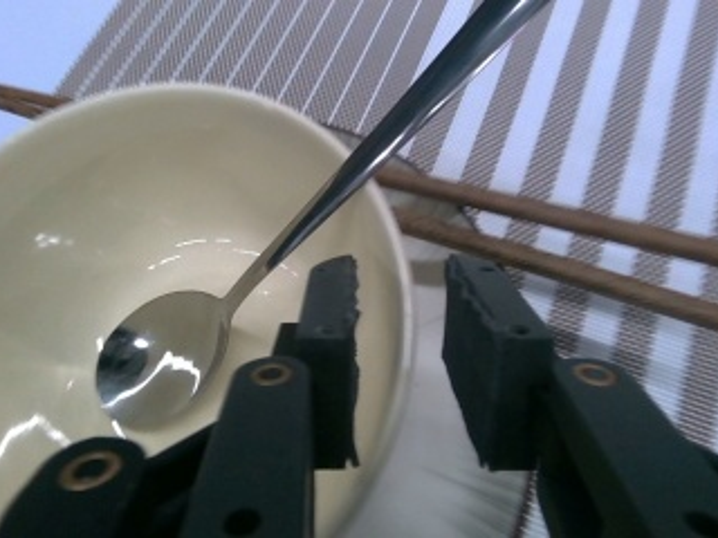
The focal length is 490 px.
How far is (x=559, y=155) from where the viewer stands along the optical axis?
188 millimetres

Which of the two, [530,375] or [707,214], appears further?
[707,214]

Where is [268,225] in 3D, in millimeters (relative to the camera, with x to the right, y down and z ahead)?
(-32, -15, 170)

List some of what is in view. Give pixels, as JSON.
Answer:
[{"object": "cream ceramic bowl", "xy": [52, 225]}, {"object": "shiny metal spoon", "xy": [221, 303]}]

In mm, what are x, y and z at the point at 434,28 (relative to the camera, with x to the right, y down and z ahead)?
(33, -106, 213)

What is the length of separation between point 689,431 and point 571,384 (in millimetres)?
114

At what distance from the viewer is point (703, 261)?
164 mm

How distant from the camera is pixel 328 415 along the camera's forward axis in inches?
2.98

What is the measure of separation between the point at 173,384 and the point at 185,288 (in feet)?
0.118

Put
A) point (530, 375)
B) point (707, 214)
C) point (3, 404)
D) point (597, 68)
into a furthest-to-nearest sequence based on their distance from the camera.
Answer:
point (597, 68)
point (707, 214)
point (3, 404)
point (530, 375)

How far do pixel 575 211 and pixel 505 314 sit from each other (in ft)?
0.370

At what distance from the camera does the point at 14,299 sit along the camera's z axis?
0.445 feet

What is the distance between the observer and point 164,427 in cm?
14.7

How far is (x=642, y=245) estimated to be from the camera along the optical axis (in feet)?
0.555

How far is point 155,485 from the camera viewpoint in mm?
60

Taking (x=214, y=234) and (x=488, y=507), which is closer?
(x=488, y=507)

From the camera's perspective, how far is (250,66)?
214 millimetres
